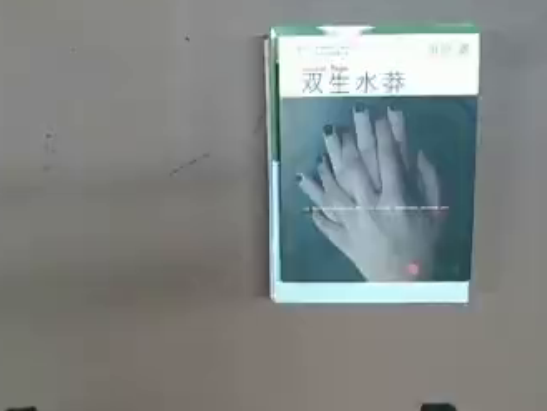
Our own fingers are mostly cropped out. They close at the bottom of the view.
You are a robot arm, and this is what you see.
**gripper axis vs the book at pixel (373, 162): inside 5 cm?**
no

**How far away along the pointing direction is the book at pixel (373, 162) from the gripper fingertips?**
397 mm

